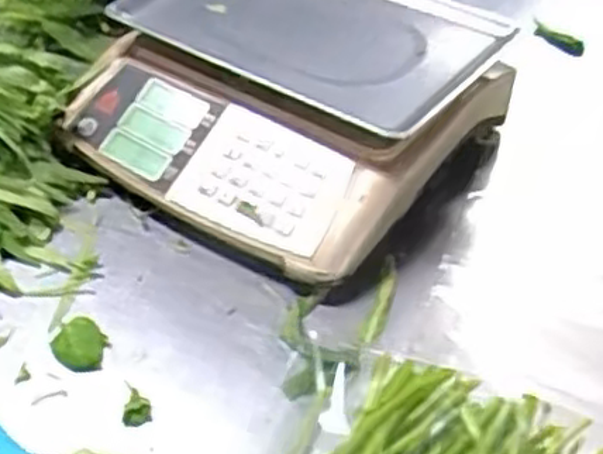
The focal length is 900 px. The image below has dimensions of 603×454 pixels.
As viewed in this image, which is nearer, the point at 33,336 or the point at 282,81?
the point at 33,336

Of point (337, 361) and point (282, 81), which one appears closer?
point (337, 361)

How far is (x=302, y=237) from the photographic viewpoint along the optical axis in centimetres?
73.9

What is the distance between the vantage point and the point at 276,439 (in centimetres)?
63.8

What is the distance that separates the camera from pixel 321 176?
770mm

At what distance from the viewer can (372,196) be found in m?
0.750

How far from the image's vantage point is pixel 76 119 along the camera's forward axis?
0.856m

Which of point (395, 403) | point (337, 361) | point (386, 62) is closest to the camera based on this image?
point (395, 403)

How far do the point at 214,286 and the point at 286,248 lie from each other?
0.070 m

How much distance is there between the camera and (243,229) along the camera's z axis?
768 millimetres

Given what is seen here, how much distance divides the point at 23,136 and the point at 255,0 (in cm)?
27.2

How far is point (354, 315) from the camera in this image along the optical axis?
75.1 centimetres

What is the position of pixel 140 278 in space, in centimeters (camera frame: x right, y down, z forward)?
(-13.7, 4.4, 76.2)

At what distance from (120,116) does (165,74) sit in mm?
59

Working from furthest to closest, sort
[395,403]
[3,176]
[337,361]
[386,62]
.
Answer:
[386,62]
[3,176]
[337,361]
[395,403]

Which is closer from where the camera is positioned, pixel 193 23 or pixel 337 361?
pixel 337 361

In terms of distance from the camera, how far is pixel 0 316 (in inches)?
27.68

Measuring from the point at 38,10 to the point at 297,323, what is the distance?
0.541 meters

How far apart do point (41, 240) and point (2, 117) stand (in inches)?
5.02

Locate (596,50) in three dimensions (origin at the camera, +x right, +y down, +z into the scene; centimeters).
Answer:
(36.1, -21.7, 113.3)

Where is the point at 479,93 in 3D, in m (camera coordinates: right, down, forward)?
(0.171, -0.128, 0.881)

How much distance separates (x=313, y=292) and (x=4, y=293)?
25.3cm

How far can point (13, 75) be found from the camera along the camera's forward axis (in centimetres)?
83.6
